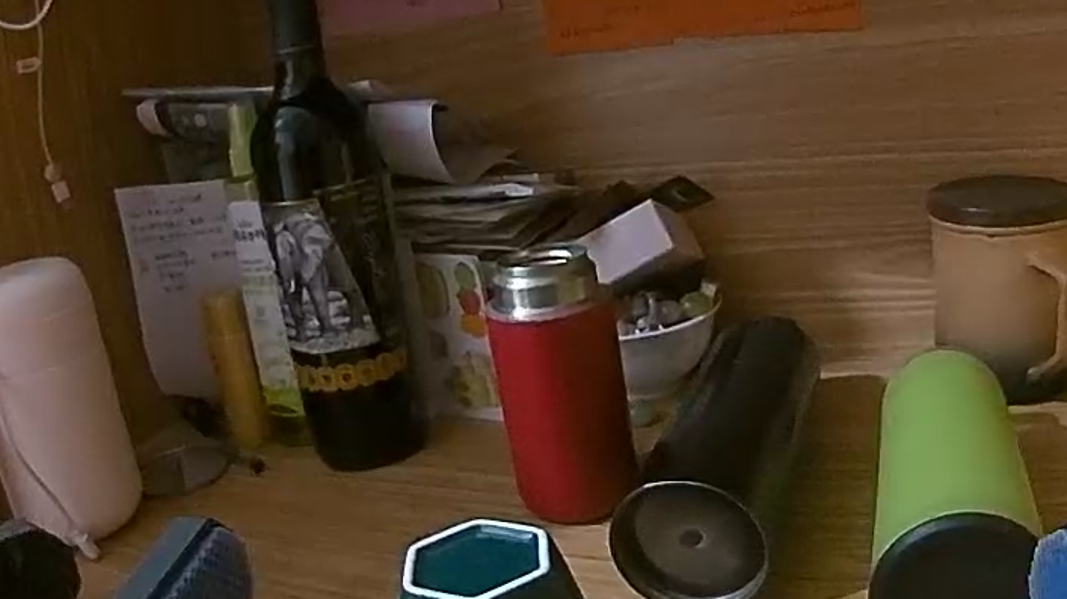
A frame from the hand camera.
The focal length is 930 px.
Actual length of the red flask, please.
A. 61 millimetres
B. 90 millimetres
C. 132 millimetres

C

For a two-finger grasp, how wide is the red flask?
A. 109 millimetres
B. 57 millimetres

B

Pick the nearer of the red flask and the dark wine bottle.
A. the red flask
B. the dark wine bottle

A

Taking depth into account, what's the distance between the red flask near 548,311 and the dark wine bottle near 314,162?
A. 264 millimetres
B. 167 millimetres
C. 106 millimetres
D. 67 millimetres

B

